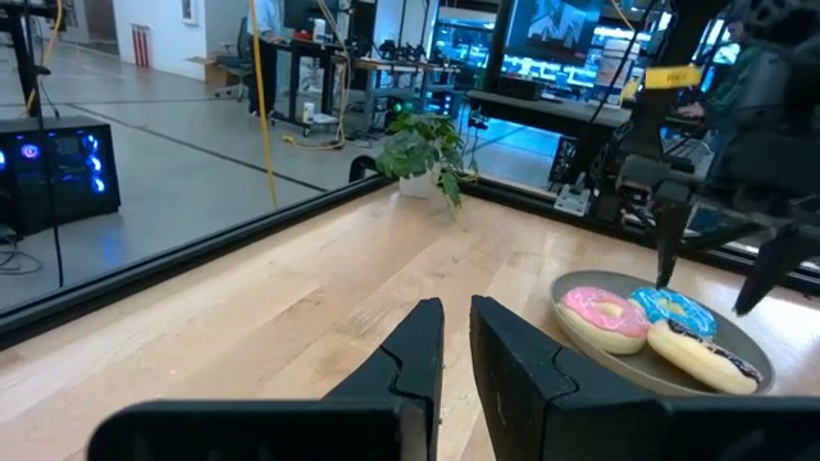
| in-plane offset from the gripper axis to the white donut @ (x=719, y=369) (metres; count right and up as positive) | (0.225, -0.150) |
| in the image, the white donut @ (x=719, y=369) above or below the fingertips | below |
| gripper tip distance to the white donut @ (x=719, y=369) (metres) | 0.318 |
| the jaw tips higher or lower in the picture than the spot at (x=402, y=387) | higher |
